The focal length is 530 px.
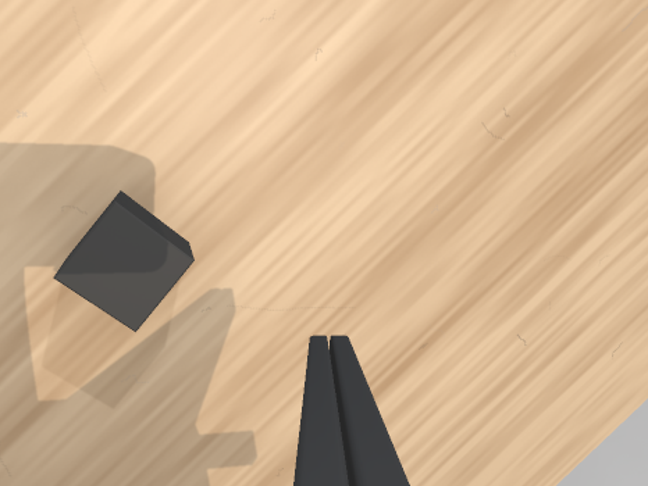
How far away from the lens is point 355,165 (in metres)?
0.187

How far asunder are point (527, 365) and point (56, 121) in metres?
0.203

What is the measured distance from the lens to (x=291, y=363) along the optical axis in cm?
19.6

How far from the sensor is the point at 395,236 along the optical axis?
19.8 cm

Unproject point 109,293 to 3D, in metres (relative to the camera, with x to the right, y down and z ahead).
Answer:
(-0.061, 0.014, 0.144)

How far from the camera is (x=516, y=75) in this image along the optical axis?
0.199 m

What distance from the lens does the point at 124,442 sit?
0.182 metres

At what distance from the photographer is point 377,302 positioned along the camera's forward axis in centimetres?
20.1

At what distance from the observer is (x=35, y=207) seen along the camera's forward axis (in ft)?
0.519

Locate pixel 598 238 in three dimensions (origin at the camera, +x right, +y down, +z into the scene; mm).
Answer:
(112, -2, 226)

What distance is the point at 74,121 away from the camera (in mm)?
157
